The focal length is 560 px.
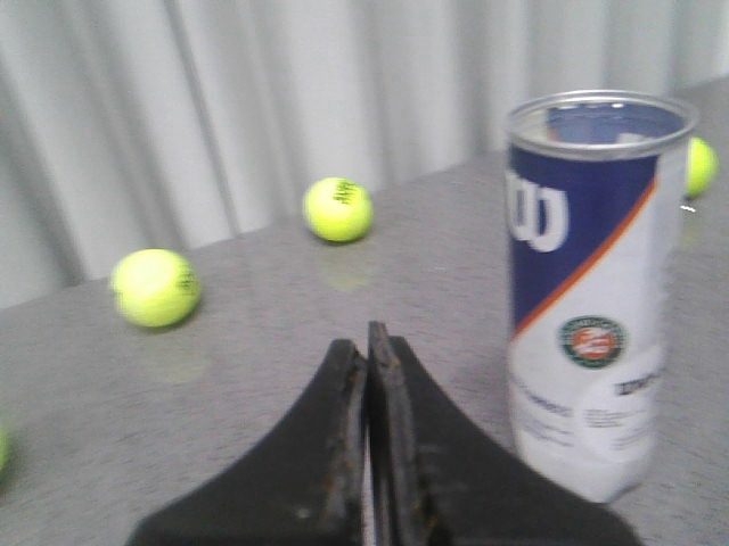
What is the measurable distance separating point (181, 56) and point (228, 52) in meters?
0.05

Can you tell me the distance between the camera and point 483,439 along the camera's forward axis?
0.258 feet

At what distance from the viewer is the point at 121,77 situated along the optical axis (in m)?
0.54

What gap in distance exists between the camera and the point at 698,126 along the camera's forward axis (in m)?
0.73

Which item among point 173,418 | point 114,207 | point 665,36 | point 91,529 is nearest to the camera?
point 91,529

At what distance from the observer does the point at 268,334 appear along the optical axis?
0.48 meters

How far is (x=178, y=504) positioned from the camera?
61mm

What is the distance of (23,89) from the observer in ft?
1.63

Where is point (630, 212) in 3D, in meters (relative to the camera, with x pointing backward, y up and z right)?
(-0.215, 0.014, 0.101)

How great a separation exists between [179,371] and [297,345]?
97mm

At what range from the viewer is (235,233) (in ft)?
2.13

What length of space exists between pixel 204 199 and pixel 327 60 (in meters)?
0.20

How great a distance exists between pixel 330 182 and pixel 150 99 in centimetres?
19.3

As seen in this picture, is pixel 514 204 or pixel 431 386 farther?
pixel 514 204

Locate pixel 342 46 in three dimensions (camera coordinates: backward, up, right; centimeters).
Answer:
(-61.9, 22.3, -2.6)

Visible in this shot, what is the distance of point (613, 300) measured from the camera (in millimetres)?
234

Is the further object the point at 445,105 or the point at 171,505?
the point at 445,105

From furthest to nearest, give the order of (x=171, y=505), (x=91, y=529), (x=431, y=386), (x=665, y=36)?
(x=665, y=36) → (x=91, y=529) → (x=431, y=386) → (x=171, y=505)

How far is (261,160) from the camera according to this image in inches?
24.94

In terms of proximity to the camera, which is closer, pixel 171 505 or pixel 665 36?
pixel 171 505

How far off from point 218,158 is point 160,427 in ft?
0.98

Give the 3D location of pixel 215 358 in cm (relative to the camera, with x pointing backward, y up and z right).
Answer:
(-46.4, -9.2, -12.4)

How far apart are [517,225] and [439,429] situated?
174 millimetres
